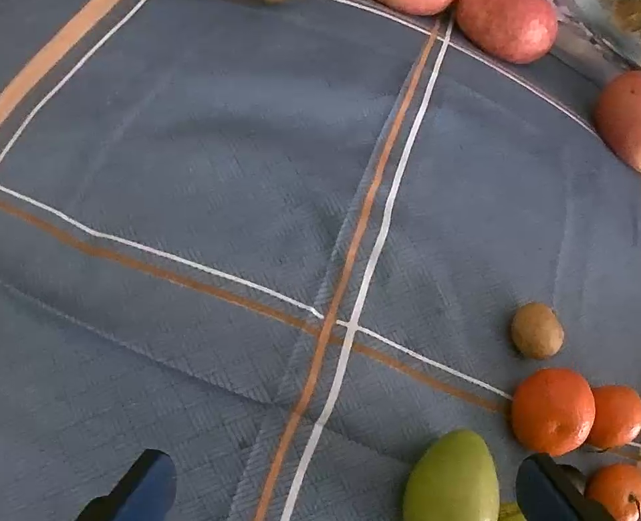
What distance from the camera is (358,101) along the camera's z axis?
0.21 meters

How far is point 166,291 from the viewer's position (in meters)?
0.16

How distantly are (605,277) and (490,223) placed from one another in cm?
8.7

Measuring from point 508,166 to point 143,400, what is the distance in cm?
22.2

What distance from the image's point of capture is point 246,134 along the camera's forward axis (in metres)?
0.19

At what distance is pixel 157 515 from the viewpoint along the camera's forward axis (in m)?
0.08

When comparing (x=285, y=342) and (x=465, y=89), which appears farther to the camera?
(x=465, y=89)

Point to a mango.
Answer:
[450, 497]

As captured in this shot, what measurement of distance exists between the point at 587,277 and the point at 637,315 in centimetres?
5.0

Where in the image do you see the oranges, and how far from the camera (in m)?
(553, 412), 0.141 m

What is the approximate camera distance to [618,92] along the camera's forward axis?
0.23 meters

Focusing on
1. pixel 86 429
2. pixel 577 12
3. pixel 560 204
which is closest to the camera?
pixel 86 429

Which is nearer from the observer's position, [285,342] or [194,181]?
[285,342]

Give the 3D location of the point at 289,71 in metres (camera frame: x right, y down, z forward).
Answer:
(-0.018, -0.107, 0.215)

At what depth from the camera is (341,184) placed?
192mm

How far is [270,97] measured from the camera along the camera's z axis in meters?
0.21

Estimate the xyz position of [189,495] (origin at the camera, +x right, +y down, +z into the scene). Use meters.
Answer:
(-0.051, 0.085, 0.130)

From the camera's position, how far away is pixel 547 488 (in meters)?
0.07

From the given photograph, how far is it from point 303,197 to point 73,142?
0.403 feet
